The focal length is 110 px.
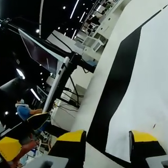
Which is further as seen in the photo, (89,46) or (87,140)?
(89,46)

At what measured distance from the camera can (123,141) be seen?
0.387 feet

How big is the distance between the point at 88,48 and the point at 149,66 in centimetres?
334.5

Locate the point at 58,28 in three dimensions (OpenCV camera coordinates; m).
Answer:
(-1.354, -2.671, 4.853)

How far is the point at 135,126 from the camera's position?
0.112m

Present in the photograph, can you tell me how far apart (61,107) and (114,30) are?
132.2 cm

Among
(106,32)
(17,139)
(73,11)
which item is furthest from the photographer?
(73,11)

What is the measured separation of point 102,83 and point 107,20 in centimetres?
245.1

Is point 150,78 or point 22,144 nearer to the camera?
point 150,78

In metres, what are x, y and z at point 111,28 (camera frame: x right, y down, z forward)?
(0.604, -1.315, 2.318)

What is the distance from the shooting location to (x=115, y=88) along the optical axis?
0.218 meters

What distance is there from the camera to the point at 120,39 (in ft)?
1.197

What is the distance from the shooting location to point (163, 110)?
0.083m

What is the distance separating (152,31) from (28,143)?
13.37 inches

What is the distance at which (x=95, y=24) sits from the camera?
169.82 inches

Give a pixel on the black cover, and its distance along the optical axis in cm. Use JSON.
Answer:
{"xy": [116, 88], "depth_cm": 21.5}

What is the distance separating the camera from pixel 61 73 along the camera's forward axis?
37.7 cm

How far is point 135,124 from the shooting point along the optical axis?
0.114 metres
